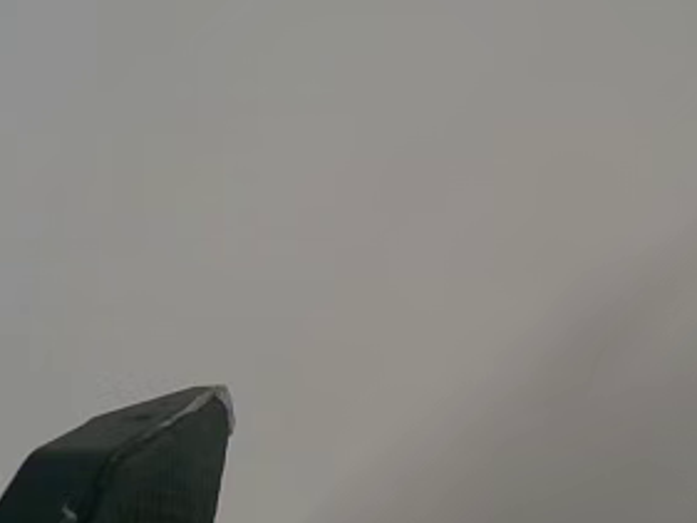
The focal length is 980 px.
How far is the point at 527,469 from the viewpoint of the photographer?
0.147 metres

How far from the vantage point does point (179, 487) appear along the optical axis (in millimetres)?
88

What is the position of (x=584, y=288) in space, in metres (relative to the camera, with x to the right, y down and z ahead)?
(0.039, 0.004, 0.160)

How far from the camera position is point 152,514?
80mm

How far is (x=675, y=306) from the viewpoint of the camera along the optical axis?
15.1 cm

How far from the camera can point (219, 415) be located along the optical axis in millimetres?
99

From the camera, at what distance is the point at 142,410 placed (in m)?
0.091

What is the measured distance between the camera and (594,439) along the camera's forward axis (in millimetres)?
145

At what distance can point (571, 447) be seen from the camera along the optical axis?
14.6cm

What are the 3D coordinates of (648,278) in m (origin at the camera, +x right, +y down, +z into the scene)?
(0.049, 0.003, 0.156)

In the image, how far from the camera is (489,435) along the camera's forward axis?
152 millimetres
